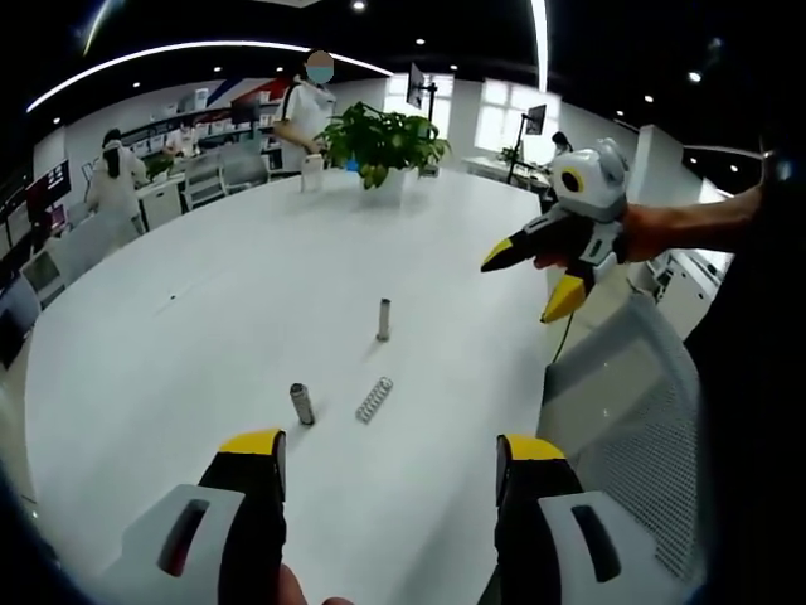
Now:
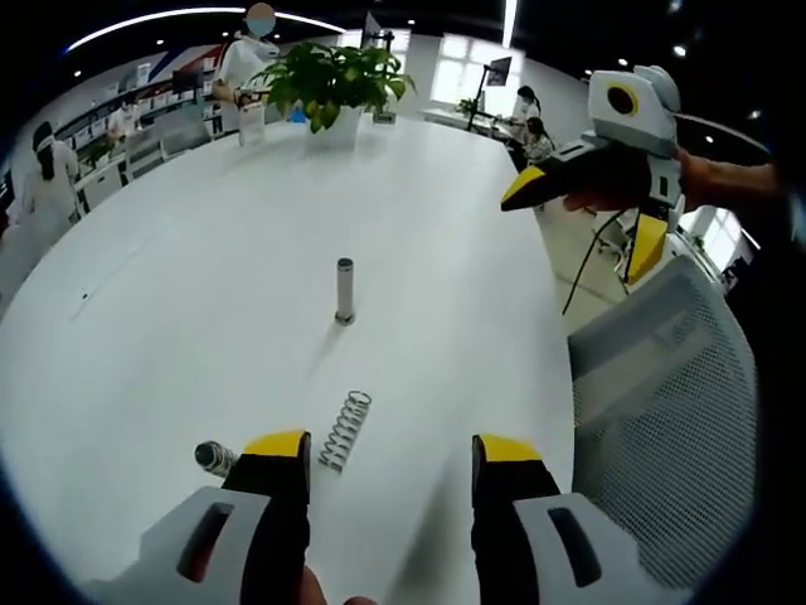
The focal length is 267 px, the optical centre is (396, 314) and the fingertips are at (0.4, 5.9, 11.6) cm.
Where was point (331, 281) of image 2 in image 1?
[374, 312]
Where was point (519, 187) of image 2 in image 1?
[494, 254]
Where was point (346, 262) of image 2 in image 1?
[387, 301]
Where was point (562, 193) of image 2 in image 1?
[528, 257]
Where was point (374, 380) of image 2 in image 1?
[399, 384]
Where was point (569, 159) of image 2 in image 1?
[534, 231]
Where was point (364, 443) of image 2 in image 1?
[381, 436]
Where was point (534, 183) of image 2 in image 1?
[505, 252]
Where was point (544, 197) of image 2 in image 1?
[515, 260]
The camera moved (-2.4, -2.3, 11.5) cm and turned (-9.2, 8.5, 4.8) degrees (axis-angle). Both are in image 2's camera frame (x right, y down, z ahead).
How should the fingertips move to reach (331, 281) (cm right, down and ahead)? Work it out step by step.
Match in image 1: (374, 312)
Lens distortion: small
Corrected for the turn = (374, 312) rotated by (9.2, -8.5, -4.8) degrees = (331, 272)
Shift in y = 272 - 281 = -9 px, too small to triangulate
Depth ≈ 24.5 cm
Right of the camera ≈ -6.1 cm
Down from the camera ≈ -3.1 cm
From the fingertips = (right, down, depth) - fingertips = (-6.1, -3.1, 24.5) - (0.4, 5.9, 11.6) = (-6.5, -9.0, 12.9) cm
Would the fingertips close on that exact spot? no
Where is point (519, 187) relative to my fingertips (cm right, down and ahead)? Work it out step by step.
Match in image 1: (494, 254)
Lens distortion: too large to triangulate
Depth ≈ 16.8 cm
Right of the camera ≈ 9.2 cm
Down from the camera ≈ -9.5 cm
From the fingertips = (right, down, depth) - fingertips = (9.2, -9.5, 16.8) - (0.4, 5.9, 11.6) = (8.8, -15.4, 5.2) cm
Would the fingertips close on that exact spot? no
